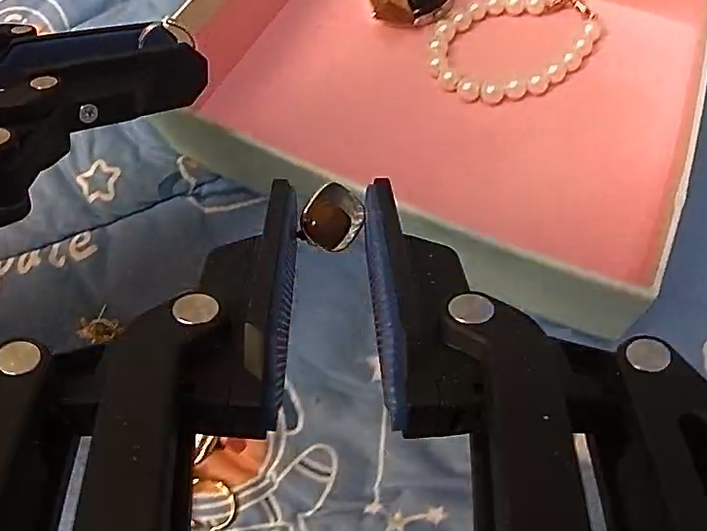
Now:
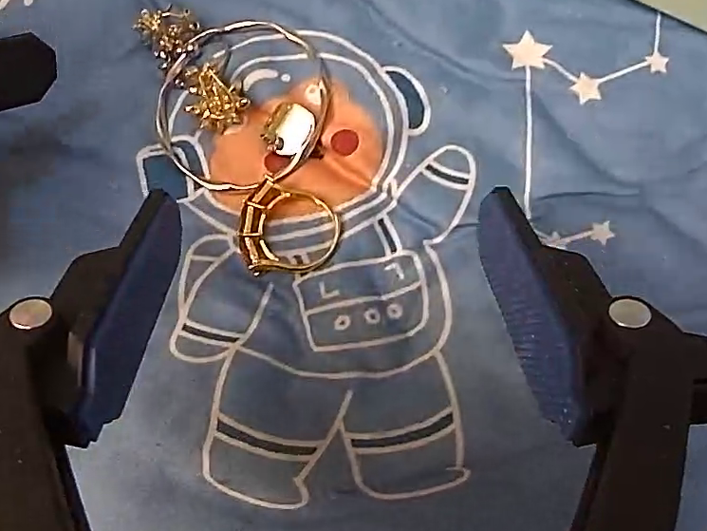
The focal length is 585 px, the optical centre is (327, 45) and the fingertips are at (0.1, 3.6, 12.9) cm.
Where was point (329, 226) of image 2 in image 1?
[228, 501]
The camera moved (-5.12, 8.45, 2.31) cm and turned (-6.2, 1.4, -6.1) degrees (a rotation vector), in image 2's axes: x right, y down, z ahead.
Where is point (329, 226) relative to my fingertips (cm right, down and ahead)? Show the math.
Match in image 1: (228, 501)
Lens distortion: too large to triangulate
Depth ≈ 13.8 cm
Right of the camera = (x - centre x) * depth / focal length = (329 - 327) * 13.8 / 585 = 0.0 cm
Down from the camera = (y - centre y) * depth / focal length = (226 - 45) * 13.8 / 585 = 4.3 cm
Offset = (right, down, depth) - fingertips = (0.0, 4.3, 13.8) - (0.1, 3.6, 12.9) = (-0.1, 0.7, 0.9) cm
Between the fingers? maybe
